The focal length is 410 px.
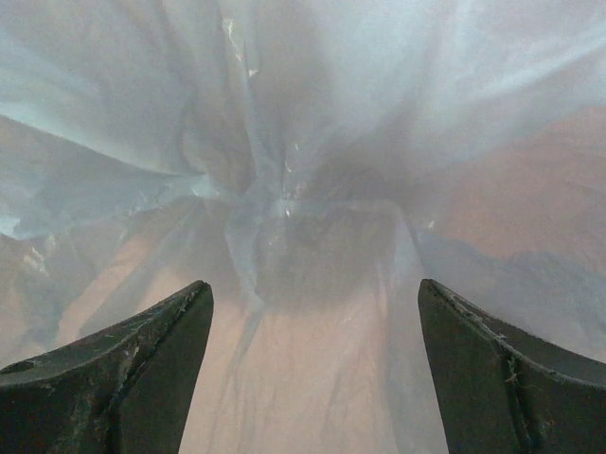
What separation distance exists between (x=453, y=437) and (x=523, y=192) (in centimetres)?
17.5

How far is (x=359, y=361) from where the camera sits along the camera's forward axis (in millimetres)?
263

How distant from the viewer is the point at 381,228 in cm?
24.6

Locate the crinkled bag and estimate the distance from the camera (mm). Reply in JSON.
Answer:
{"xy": [302, 142], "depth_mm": 225}

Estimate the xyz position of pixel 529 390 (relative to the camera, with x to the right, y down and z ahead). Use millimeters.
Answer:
(39, 28, 68)

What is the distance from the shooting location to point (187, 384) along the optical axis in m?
0.121

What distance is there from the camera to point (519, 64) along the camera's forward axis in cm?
20.7

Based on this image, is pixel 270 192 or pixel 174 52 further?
pixel 270 192

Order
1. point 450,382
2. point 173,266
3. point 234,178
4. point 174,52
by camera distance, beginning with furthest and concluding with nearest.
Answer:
point 173,266
point 234,178
point 174,52
point 450,382

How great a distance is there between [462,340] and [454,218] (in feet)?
0.512

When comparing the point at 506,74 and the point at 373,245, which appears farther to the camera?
the point at 373,245

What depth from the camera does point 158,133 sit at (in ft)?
0.734

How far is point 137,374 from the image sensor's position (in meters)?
0.090

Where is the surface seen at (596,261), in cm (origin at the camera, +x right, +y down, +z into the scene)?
(18.5, 2.2, 24.6)

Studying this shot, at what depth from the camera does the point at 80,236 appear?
249 millimetres

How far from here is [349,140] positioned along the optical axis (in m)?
0.224

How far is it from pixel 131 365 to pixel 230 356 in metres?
0.199

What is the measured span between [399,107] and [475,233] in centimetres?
9.2
